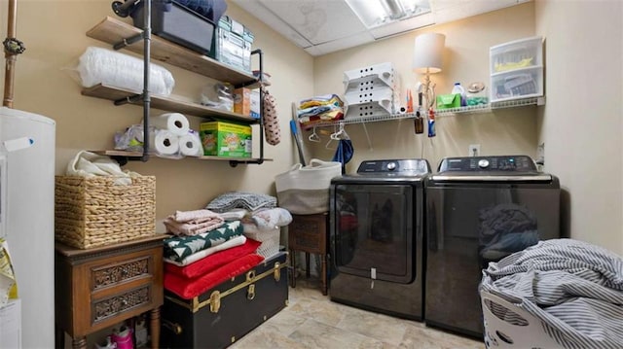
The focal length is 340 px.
The photo places the white bag at (307, 187) at a depth of two hundred twenty-four centimetres.
Between the woven storage basket at (103, 210) and the table lamp at (428, 61), the object deeper in the scene is the table lamp.
As for the stacked boxes on shelf at (517, 69) and the red folded towel at (209, 277), the farther away is the stacked boxes on shelf.
The depth at the spot at pixel (381, 216) is two hundred one centimetres.
The camera is separated from the spot at pixel (459, 286) by one hundred seventy-seven centimetres.
Measured point to point, the woven storage basket at (103, 210) and the white bag at (307, 187) are one hundred twenty-one centimetres apart.
